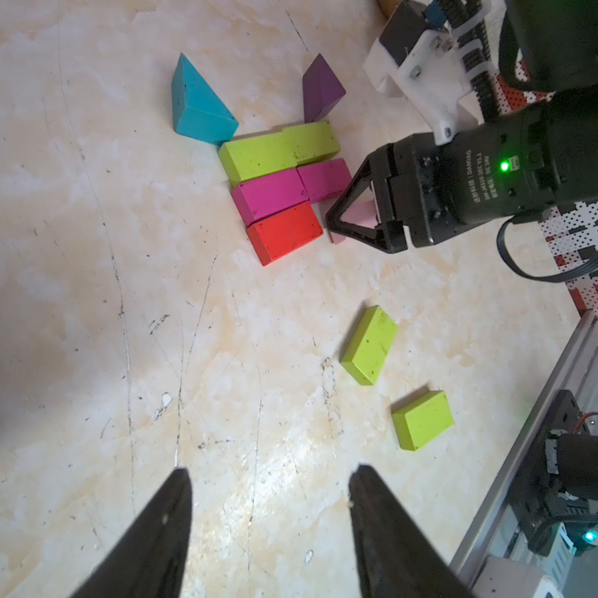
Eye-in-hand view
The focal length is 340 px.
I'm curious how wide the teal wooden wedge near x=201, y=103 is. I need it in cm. The teal wooden wedge near x=201, y=103: about 3.5 cm.
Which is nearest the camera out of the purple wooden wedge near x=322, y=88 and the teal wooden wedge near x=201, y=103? I'd say the teal wooden wedge.
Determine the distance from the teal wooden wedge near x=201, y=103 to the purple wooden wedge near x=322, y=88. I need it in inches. My estimate is 5.1 in.
